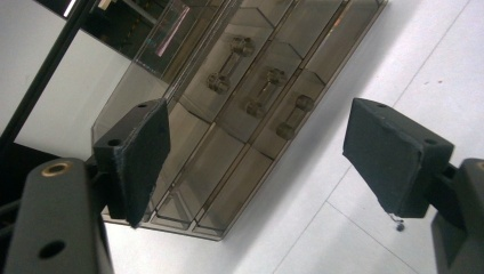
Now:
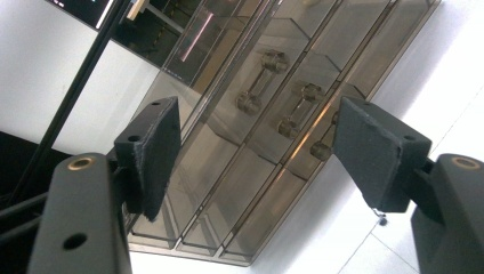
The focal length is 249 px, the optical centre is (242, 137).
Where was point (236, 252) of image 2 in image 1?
[208, 227]
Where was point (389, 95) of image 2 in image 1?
[345, 82]
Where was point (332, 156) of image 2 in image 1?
[297, 137]
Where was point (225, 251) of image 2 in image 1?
[198, 225]
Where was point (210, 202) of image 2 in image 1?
[182, 179]
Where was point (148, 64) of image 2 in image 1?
[121, 56]
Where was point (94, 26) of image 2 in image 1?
[61, 14]
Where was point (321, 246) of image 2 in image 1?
[285, 217]
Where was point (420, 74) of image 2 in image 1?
[370, 64]
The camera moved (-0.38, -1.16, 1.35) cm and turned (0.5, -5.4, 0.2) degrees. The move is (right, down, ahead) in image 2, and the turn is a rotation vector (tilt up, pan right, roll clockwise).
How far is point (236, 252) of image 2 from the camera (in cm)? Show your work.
Match in image 1: (208, 227)
Lens distortion: small
Without the rotation = (208, 227) rotated by (-0.5, 5.4, -0.2) degrees = (232, 229)
Parallax in y = 229 - 252 = -23 px
Pixels from centre = 229 - 137 = 92 px
Depth = (focal length * move down - pixels from centre * move ahead) / parallax = (249 * (-1.16) - 92 * 1.35) / (-23) = (-288.84 - 124.2) / (-23) = -413.04 / (-23) = 18.0 cm
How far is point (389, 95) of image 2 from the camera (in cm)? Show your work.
Match in image 1: (345, 82)
Lens distortion: small
Without the rotation = (345, 82) rotated by (-0.5, 5.4, -0.2) degrees = (373, 81)
Parallax in x = 373 - 389 = -16 px
Pixels from centre = 373 - 242 = 131 px
Depth = (focal length * move right - pixels from centre * move ahead) / parallax = (249 * (-0.38) - 131 * 1.35) / (-16) = (-94.62 - 176.85) / (-16) = -271.47 / (-16) = 17.0 cm
